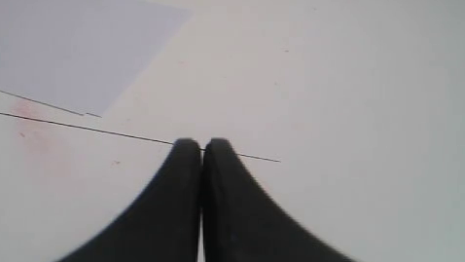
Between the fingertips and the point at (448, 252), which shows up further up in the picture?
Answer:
The fingertips.
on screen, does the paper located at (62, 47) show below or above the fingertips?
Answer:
Above.
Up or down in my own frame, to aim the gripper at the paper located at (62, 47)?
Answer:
Down.
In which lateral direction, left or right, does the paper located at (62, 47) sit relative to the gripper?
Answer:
Left.
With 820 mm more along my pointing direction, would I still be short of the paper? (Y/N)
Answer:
N.
